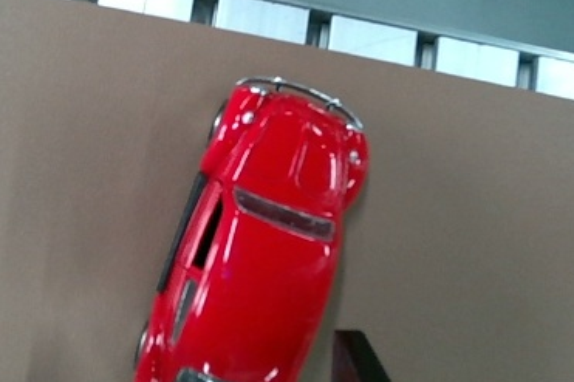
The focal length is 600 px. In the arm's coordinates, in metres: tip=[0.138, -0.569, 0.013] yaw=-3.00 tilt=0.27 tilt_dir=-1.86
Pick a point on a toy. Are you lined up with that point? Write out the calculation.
Toy: pixel (252, 271)
Spot straight below the gripper: (162, 344)
Offset right in the image ≈ 0.023 m
Offset up in the image ≈ 0.021 m
Image right, in the arm's axes = (cos(yaw), sin(yaw)) = (cos(-3.00), sin(-3.00)) = (-0.990, -0.141)
Image up, in the arm's axes = (-sin(yaw), cos(yaw)) = (0.141, -0.990)
Move = offset right × image right + offset up × image up = 0.023 × (-0.990, -0.141) + 0.021 × (0.141, -0.990) = (-0.020, -0.024) m
New position = tip + move = (0.138, -0.569) + (-0.020, -0.024) = (0.118, -0.593) m
Length of the move = √((-0.020)² + (-0.024)²) = 0.031 m
Lined up (within 0.02 m)? 0.031 ≥ 0.02, so no
